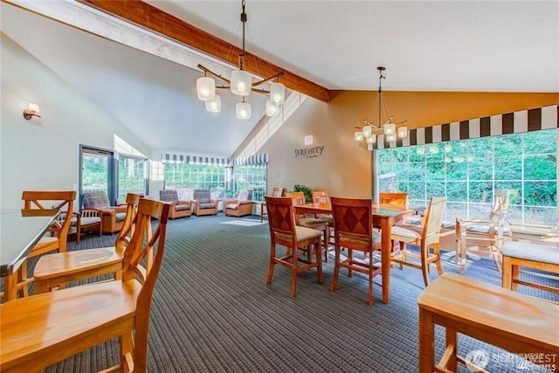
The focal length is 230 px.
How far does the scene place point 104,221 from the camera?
502 centimetres

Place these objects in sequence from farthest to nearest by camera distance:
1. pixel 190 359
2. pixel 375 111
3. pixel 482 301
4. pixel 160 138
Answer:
pixel 160 138 > pixel 375 111 > pixel 190 359 > pixel 482 301

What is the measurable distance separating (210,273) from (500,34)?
3756mm

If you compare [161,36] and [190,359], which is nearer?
[190,359]

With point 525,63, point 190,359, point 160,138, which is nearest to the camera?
point 190,359

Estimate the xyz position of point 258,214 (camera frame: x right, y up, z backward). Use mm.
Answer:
(-751, -981, -8227)

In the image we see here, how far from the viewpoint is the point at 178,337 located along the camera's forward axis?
5.83ft

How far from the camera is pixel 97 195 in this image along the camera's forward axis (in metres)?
5.30

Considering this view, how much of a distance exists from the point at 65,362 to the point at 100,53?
199 inches

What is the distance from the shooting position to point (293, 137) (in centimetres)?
686

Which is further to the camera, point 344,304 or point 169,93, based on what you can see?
point 169,93

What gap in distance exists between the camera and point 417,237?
2686mm

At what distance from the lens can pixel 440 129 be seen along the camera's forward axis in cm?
391

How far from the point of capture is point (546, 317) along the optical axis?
0.96m

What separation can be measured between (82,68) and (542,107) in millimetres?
7425

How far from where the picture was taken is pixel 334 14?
89.6 inches

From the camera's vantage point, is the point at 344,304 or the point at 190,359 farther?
the point at 344,304

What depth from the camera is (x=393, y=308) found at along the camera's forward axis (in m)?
2.17

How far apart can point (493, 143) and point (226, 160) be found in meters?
8.00

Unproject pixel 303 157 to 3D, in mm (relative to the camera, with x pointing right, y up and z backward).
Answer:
(672, 807, -6562)

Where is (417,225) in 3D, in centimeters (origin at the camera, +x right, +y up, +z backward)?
(232, -66, -396)

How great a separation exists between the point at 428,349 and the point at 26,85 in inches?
234

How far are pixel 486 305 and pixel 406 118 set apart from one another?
13.3 feet
